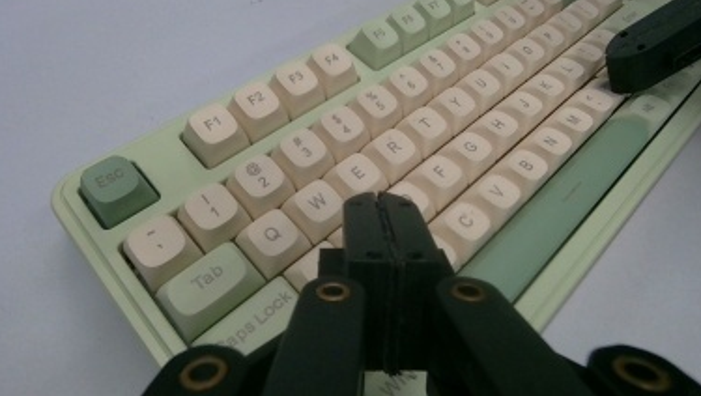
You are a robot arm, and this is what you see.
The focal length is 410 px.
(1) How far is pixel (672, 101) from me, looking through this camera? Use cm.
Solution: The camera is 18.7 cm from pixel (672, 101).
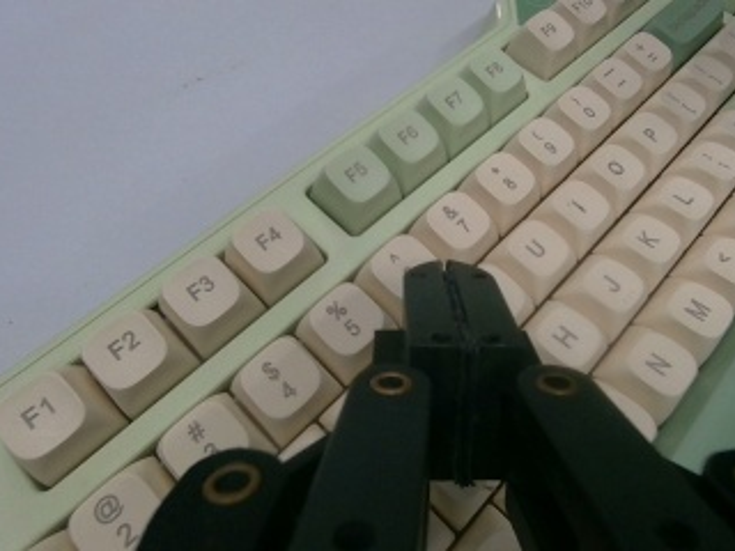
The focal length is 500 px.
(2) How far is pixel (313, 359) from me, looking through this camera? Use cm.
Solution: The camera is 10.8 cm from pixel (313, 359).
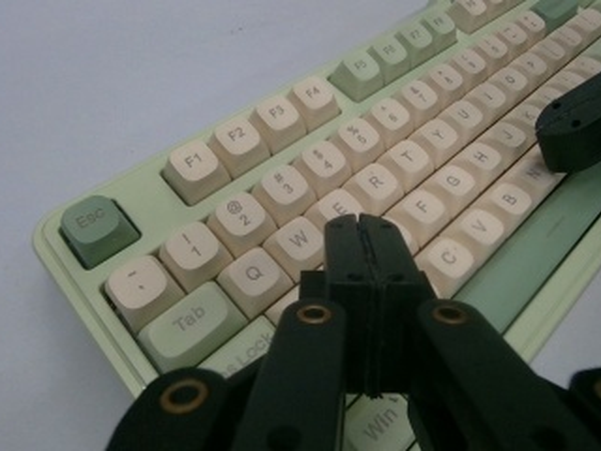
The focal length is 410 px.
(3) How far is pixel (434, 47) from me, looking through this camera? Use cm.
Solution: The camera is 19.6 cm from pixel (434, 47).
